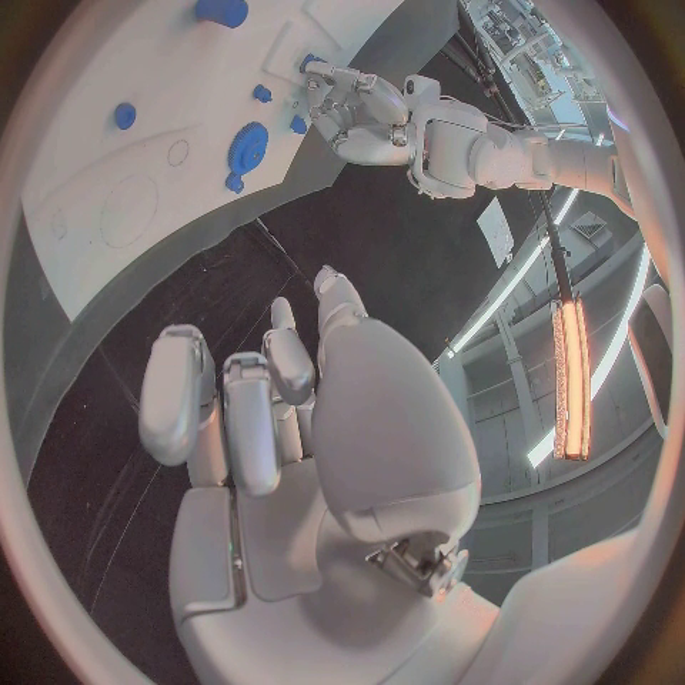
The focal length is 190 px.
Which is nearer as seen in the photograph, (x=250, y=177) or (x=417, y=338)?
(x=250, y=177)

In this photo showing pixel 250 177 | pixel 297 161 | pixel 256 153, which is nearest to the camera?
pixel 256 153

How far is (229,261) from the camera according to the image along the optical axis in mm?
743

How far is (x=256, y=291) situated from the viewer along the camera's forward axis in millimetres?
849

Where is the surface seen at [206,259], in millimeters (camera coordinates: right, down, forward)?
(-534, -274, 656)

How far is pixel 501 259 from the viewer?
0.915 meters

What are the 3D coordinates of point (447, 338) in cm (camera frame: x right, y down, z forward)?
(73.5, -1.8, 114.9)

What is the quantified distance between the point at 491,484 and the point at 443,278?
2.340 meters

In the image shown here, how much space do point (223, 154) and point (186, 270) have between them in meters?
0.619

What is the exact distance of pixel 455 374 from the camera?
2362 millimetres

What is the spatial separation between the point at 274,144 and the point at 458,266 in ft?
3.647

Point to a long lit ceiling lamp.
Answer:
(574, 374)

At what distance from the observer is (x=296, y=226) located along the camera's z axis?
0.935 metres

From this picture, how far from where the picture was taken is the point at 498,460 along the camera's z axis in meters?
1.830

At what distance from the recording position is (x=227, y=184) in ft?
0.669

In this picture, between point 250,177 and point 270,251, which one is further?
point 270,251

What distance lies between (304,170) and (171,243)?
349 mm

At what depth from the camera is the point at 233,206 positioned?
266 mm
